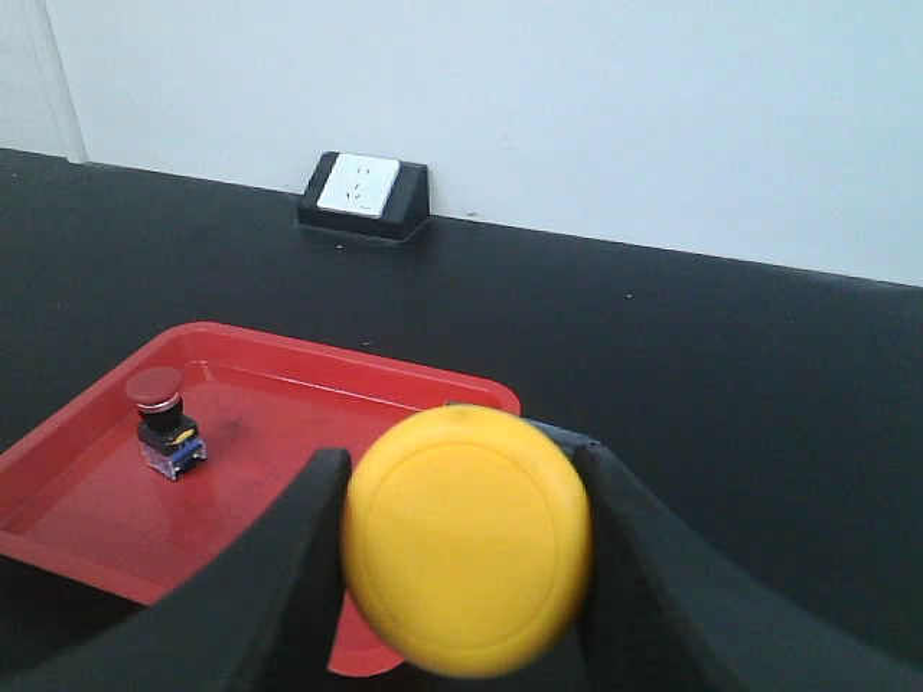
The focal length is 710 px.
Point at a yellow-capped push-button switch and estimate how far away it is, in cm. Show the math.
Position in the image: (466, 522)
Edge pixels: (343, 541), (590, 541)
Apparent span = 590 − 343 = 247 px
Physical span ≈ 3.6 cm
Distance from the camera = focal length × physical span ÷ apparent span = 710 × 3.6 ÷ 247 = 10.3 cm
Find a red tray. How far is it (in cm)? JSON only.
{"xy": [94, 518], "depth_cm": 49.1}
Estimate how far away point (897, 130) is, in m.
0.711
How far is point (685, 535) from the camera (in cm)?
8.9
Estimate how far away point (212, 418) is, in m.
0.582
